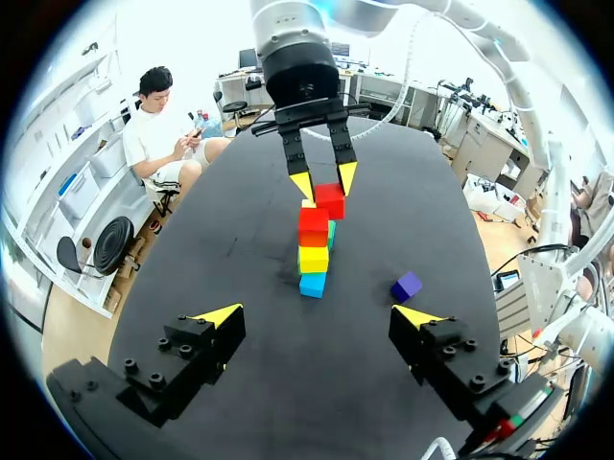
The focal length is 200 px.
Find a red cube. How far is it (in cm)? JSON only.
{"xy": [329, 194], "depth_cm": 21.9}
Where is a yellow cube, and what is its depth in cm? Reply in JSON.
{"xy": [312, 258], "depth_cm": 21.4}
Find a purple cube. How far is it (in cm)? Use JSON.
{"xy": [406, 287], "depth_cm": 25.4}
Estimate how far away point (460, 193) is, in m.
0.438
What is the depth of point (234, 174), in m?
0.438
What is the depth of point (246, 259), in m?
0.307
